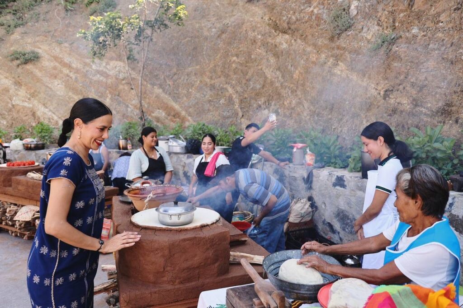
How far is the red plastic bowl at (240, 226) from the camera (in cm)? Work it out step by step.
Opposite edges: (231, 223), (251, 225)
Physical size ~ 27.9 cm
Size in pixels = sqrt((251 - 231)**2 + (225 - 223)**2) = 20 px
Focal length ~ 310 px
Distance from the camera = focal length * physical size / size in pixels = 310 * 27.9 / 20 = 432.4 cm
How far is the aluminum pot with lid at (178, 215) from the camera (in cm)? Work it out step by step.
Opposite edges: (156, 209), (195, 209)
Physical size ~ 27.5 cm
Size in pixels = 195 - 156 = 39 px
Distance from the camera = focal length * physical size / size in pixels = 310 * 27.5 / 39 = 218.6 cm
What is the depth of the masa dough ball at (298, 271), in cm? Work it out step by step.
Opposite edges: (278, 272), (323, 278)
Physical size ~ 24.2 cm
Size in pixels = sqrt((323 - 278)**2 + (278 - 272)**2) = 45 px
Distance from the camera = focal length * physical size / size in pixels = 310 * 24.2 / 45 = 166.7 cm
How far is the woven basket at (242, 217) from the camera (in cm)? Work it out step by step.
Opposite edges: (232, 215), (253, 217)
Physical size ~ 35.2 cm
Size in pixels = sqrt((253 - 232)**2 + (217 - 215)**2) = 21 px
Distance from the camera = focal length * physical size / size in pixels = 310 * 35.2 / 21 = 519.6 cm
